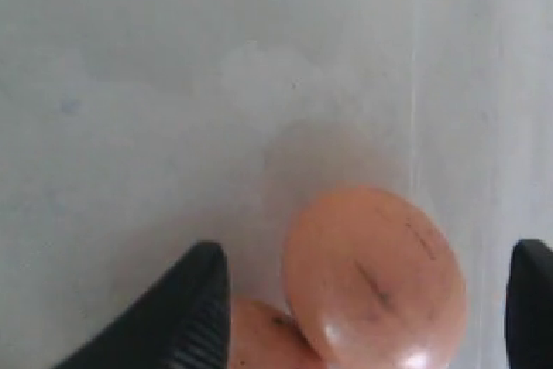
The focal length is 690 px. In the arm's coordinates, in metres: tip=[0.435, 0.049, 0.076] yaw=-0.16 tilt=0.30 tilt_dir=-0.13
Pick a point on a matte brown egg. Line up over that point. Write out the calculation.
Matte brown egg: pixel (374, 286)
Going straight down, the gripper lands at: (288, 125)
Error right in the image ≈ 0.012 m
Error up in the image ≈ -0.025 m
Image right, in the arm's axes = (cos(yaw), sin(yaw)) = (cos(-0.16), sin(-0.16)) = (0.987, -0.159)
Image up, in the arm's axes = (-sin(yaw), cos(yaw)) = (0.159, 0.987)
Move = error right × image right + error up × image up = 0.012 × (0.987, -0.159) + (-0.025) × (0.159, 0.987) = (0.008, -0.027) m
Goal = tip + move = (0.435, 0.049) + (0.008, -0.027) = (0.443, 0.022) m
Length of the move = √(0.008² + (-0.027)²) = 0.028 m
Already lined up (within 0.02 m)? 0.028 ≥ 0.02, so no
